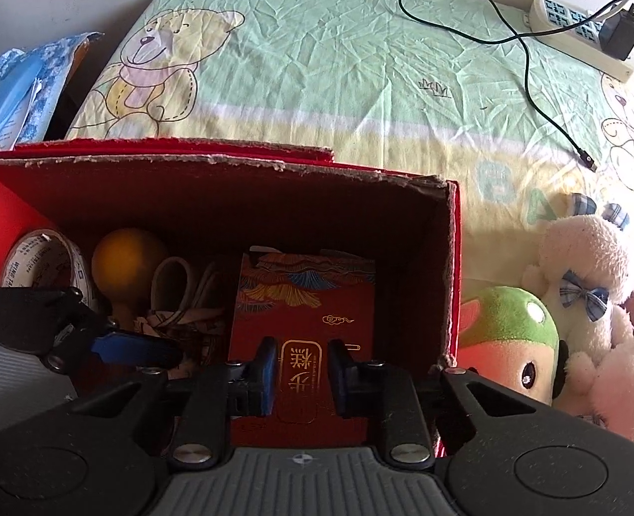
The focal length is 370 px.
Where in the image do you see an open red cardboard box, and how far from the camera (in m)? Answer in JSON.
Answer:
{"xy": [451, 280], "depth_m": 0.130}

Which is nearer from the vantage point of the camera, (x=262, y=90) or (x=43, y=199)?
(x=43, y=199)

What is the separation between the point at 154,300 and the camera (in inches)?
8.31

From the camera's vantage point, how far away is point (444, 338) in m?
0.12

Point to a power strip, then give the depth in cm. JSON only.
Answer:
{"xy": [577, 38], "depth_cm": 33.3}

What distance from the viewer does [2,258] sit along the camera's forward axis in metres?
0.21

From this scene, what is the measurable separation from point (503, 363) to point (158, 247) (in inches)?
8.77

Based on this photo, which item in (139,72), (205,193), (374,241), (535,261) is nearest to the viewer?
(205,193)

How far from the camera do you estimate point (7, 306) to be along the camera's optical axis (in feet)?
0.37

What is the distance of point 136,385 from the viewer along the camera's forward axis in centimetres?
8.0

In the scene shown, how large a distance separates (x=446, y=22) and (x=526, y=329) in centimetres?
38.8

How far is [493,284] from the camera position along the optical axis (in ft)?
0.87

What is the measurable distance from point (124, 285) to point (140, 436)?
18.2cm

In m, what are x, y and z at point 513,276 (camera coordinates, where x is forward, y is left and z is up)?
(0.266, -0.156, -0.015)

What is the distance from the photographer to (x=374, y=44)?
0.36 m

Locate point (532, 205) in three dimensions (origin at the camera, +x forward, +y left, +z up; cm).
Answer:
(28.8, -19.1, 4.6)

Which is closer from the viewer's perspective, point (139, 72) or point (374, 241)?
point (374, 241)

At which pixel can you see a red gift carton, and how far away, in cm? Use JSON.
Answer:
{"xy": [304, 325], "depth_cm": 19.5}

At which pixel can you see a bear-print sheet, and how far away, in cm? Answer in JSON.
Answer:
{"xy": [353, 71], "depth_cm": 34.5}

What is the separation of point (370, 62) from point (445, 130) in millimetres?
113

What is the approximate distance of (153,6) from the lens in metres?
0.41
